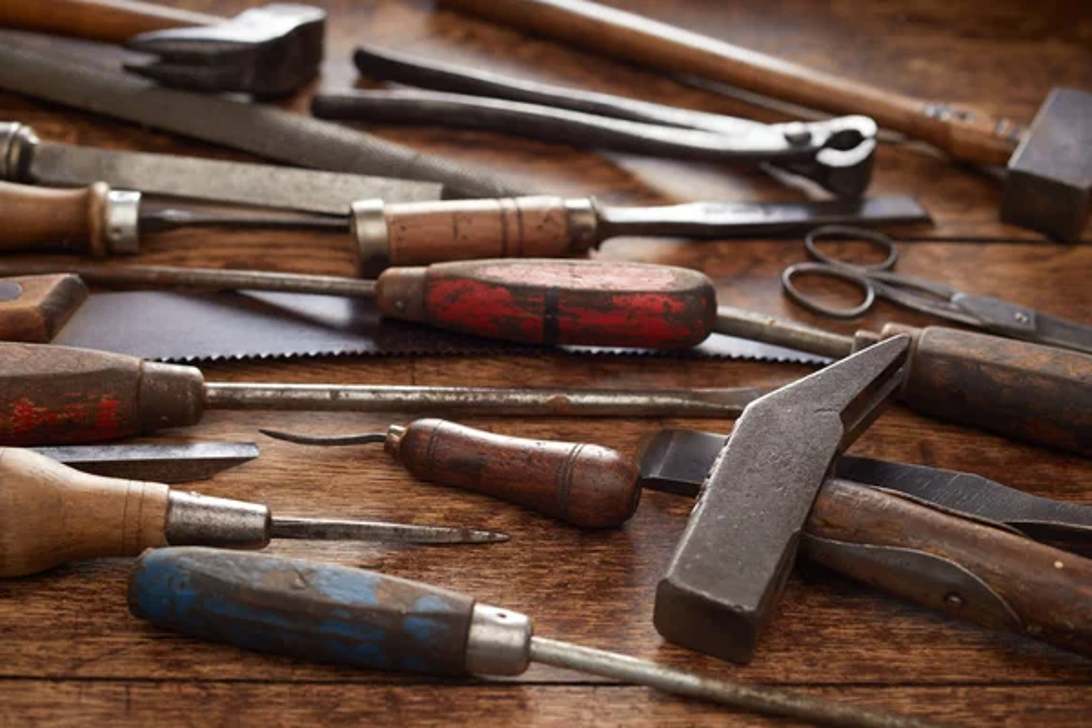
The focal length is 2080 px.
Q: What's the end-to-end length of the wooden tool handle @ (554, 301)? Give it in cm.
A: 11.9
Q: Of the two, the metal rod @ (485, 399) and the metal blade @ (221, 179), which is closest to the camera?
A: metal rod
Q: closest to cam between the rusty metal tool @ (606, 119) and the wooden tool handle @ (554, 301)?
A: wooden tool handle
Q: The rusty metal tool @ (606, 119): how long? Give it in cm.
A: 23.3
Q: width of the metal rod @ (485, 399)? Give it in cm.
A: 0.7
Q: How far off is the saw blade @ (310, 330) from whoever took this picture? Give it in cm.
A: 75.3
